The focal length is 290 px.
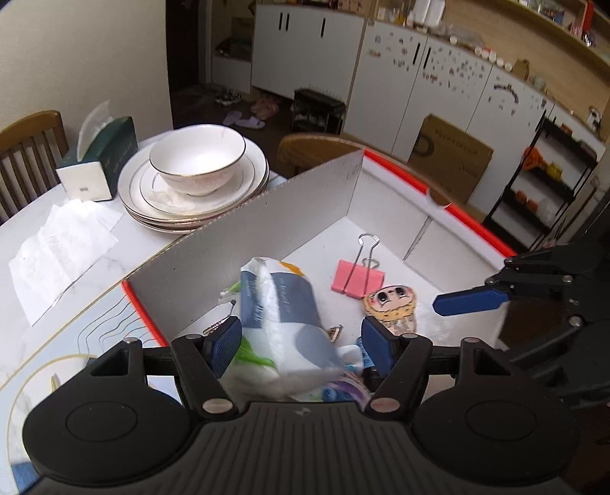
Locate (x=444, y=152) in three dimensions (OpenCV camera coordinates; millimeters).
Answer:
(824, -582, 1427)

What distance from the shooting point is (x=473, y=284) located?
0.280 m

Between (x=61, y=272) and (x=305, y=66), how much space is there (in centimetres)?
209.7

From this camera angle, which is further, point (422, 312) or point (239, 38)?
point (239, 38)

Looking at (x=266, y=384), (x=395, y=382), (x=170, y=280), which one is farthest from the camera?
(x=170, y=280)

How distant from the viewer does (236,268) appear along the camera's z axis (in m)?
0.263

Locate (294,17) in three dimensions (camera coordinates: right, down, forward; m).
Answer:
(-0.049, -1.728, 1.552)

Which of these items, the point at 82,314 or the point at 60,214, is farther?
the point at 60,214

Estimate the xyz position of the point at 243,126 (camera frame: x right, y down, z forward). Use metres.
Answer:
(-0.441, -0.968, 2.001)

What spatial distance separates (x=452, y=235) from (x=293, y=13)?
7.073 ft

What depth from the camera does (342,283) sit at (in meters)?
0.298

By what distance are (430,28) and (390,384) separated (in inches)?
79.52

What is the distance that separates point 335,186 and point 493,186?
160.9cm

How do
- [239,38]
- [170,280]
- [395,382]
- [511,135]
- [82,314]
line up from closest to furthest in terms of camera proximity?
[395,382] < [170,280] < [82,314] < [511,135] < [239,38]

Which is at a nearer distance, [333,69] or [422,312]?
[422,312]

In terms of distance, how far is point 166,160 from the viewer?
0.999 feet

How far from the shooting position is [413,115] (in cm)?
152.5

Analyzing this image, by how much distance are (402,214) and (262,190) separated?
6.67 inches

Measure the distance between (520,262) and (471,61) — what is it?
160.7 cm

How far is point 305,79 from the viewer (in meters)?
1.858

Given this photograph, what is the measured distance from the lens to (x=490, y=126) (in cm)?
123.3

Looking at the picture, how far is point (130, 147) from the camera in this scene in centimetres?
39.5

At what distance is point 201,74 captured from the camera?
8.065ft
